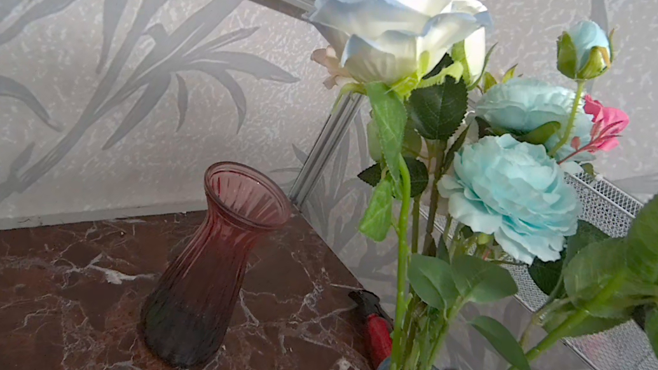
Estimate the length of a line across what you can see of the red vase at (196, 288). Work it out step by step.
Real span ≈ 22.4 cm
Opposite edges: (159, 357), (259, 173)
Apparent span = √((259 - 159)² + (357 - 173)²) = 209 px
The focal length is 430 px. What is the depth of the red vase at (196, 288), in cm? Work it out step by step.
Depth = focal length · real span / apparent span = 430 · 22.4 / 209 = 46.1 cm
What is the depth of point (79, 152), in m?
0.596
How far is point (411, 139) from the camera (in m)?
0.313
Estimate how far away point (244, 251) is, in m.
0.450
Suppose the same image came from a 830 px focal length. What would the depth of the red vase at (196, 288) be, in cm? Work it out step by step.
Depth = focal length · real span / apparent span = 830 · 22.4 / 209 = 89.0 cm
